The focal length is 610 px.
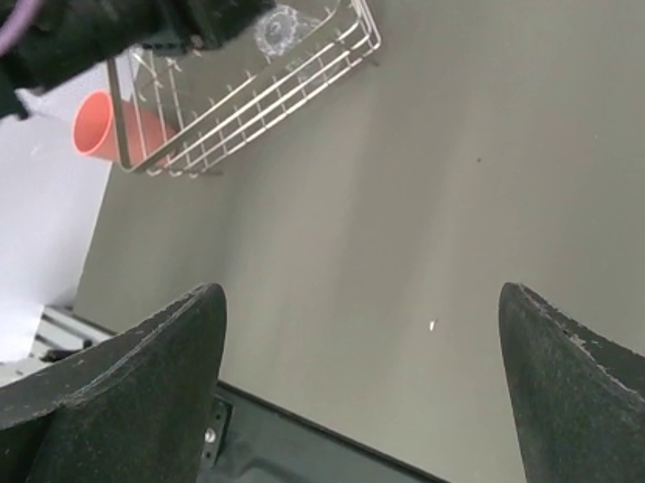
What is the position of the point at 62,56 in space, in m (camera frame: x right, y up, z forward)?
(-0.181, 0.129, 0.434)

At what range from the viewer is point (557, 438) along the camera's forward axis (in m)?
0.102

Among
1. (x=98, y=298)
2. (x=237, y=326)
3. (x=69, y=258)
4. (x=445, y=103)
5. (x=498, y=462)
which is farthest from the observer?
(x=69, y=258)

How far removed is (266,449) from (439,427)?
0.192 meters

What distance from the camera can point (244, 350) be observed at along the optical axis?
2.164ft

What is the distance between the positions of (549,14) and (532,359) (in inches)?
18.54

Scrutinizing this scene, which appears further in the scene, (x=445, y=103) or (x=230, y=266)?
(x=230, y=266)

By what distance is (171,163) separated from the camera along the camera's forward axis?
2.411 ft

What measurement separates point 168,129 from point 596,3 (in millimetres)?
513

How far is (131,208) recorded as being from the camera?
82.4cm

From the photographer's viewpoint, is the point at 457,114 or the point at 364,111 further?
the point at 364,111

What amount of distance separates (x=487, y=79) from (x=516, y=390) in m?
0.451

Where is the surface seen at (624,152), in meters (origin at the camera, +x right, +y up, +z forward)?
(0.233, 0.068, 0.448)

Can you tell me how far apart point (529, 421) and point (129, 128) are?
0.667 metres

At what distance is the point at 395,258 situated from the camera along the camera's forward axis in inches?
22.10

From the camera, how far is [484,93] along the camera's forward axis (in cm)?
52.9

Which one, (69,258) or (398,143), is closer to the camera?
(398,143)

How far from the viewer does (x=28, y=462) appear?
0.067 m

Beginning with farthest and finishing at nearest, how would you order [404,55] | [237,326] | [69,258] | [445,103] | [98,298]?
[69,258] > [98,298] > [237,326] > [404,55] > [445,103]

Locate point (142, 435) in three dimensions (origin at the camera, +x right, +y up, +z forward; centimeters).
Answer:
(-2.8, -3.0, 9.8)

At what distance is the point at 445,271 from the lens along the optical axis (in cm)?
52.8

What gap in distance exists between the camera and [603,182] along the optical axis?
45.4 centimetres

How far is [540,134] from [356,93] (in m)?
0.204
